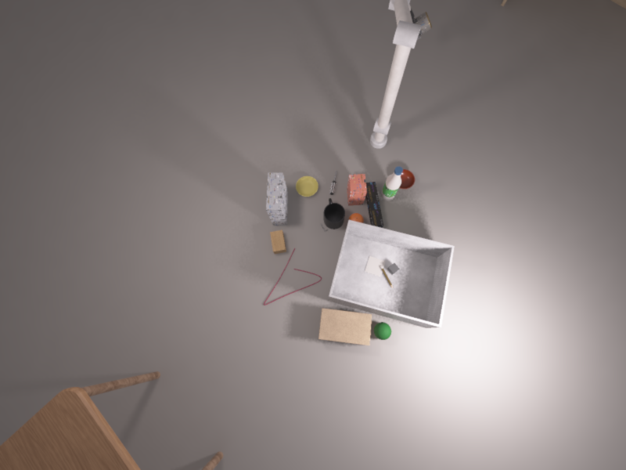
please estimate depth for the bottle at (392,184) about 1.33 meters
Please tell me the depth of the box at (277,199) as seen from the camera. about 1.28 meters
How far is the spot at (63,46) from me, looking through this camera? about 1.79 meters
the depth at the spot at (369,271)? about 1.38 meters
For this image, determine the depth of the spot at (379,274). about 1.37 meters
